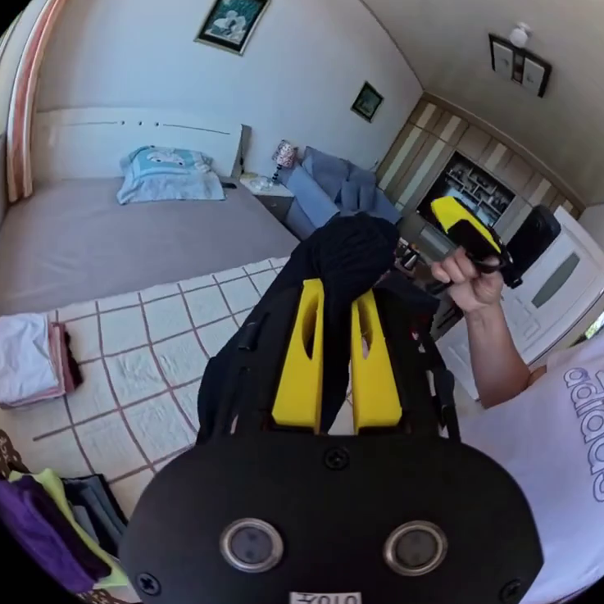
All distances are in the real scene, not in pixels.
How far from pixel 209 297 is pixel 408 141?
15.474ft

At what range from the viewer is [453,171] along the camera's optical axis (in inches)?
134.33

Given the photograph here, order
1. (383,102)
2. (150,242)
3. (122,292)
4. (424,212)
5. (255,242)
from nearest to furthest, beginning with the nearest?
1. (122,292)
2. (150,242)
3. (255,242)
4. (383,102)
5. (424,212)

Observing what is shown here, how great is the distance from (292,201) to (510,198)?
4.103 meters

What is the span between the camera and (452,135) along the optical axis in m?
2.980

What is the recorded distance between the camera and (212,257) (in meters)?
1.271

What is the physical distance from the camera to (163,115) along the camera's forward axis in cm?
134.5

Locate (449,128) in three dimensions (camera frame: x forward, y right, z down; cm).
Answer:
(294.8, 272.3, -325.2)

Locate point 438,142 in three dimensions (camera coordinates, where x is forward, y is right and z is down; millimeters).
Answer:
(3199, 2543, -3024)

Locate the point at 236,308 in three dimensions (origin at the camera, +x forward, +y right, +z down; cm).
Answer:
(110.4, -32.0, 3.4)

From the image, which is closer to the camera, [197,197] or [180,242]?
[180,242]

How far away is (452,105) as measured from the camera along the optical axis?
266.6cm

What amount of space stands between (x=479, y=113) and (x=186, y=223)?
4802 mm

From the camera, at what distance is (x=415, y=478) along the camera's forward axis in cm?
4.2

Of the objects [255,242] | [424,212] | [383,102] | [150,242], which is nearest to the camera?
[150,242]

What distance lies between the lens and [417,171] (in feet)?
12.145

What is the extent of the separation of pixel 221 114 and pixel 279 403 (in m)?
2.531

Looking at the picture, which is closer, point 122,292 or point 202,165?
point 122,292

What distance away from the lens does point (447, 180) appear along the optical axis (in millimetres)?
3573

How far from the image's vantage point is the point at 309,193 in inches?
98.41

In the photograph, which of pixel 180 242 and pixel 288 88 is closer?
pixel 180 242

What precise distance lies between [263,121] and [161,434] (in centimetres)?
274.0

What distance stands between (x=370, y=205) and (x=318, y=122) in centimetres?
191.8
